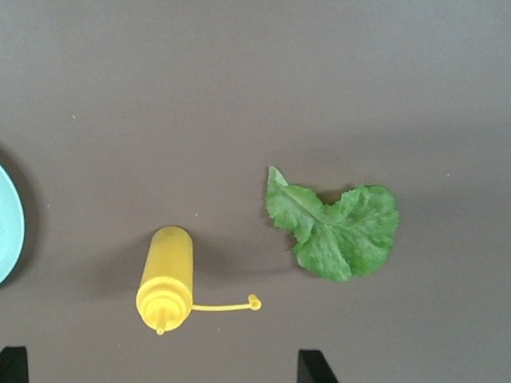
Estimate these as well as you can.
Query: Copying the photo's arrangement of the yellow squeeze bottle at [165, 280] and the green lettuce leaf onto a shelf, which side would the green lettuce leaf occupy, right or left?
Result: right
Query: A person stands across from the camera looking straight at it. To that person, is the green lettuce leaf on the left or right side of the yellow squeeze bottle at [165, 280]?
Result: left
